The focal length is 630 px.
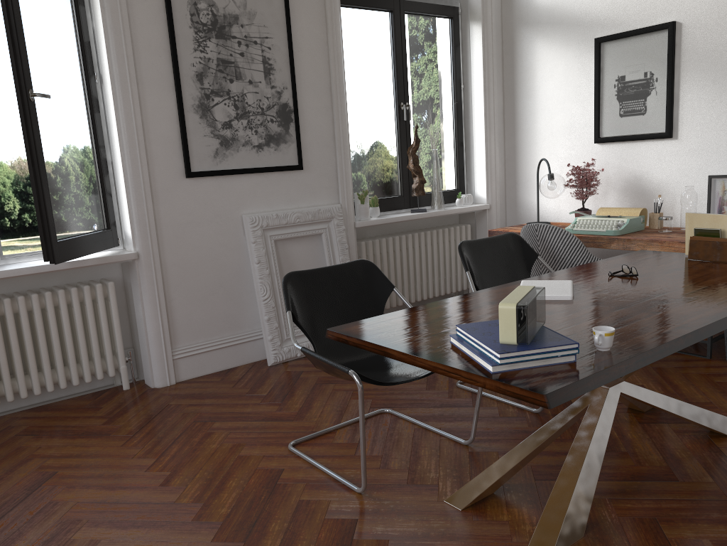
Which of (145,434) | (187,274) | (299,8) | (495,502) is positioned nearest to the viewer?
(495,502)

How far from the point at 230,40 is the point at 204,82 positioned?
340 mm

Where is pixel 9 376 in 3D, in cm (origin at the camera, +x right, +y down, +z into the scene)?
(-209, 53, 371)

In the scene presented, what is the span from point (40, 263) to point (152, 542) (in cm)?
204

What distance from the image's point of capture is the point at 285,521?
2.47 metres

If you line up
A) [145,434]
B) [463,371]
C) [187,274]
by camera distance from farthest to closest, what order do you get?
[187,274] → [145,434] → [463,371]

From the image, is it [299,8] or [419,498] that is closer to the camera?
[419,498]

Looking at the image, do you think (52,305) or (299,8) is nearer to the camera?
(52,305)

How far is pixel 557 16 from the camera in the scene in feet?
17.2

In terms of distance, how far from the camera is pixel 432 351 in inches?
79.6

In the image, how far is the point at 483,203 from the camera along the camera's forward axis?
5.89 metres

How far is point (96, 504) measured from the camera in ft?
8.87

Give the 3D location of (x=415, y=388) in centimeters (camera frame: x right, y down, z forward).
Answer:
(32, 61, 381)

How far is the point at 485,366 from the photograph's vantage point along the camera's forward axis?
1.83m

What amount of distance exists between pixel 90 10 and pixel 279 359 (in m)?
2.53

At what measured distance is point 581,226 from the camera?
15.1 ft

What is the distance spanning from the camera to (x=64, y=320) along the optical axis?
3862 mm

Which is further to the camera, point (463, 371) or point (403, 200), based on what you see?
point (403, 200)

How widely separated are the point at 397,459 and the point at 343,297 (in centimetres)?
82

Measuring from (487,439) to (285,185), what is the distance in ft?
7.84

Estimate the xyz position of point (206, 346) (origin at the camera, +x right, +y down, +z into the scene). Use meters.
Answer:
(-1.07, 0.41, 4.30)

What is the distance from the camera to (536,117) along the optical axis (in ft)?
18.3

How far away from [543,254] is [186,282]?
238cm
